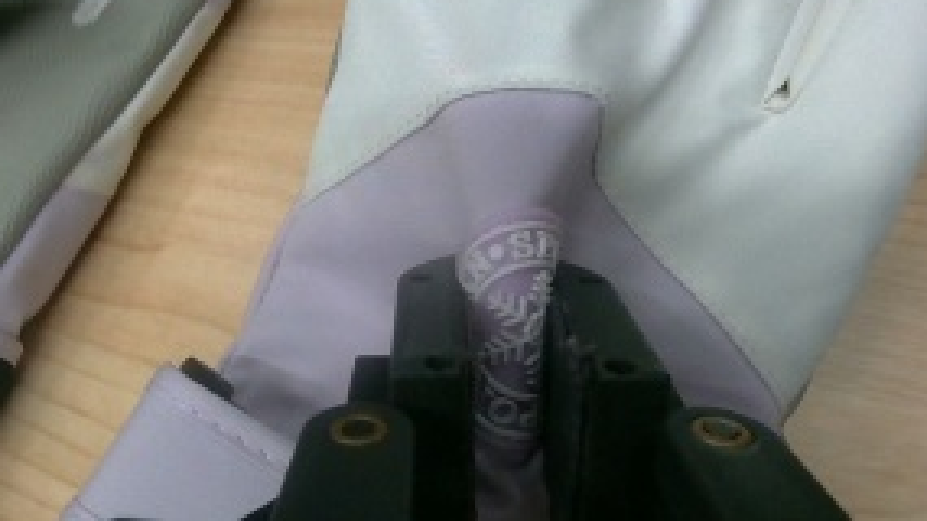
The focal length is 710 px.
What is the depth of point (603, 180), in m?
0.108
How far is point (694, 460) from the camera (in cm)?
6.6
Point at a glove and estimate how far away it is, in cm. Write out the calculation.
Pixel: (642, 83)
Edge pixels: (328, 100), (821, 350)
Size in pixels = √((821 - 328)² + (350 - 100)²) = 553 px
Real size ≈ 8.8 cm
Distance = focal length · real size / size in pixels = 710 · 8.8 / 553 = 11.3 cm
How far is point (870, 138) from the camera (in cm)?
10.1
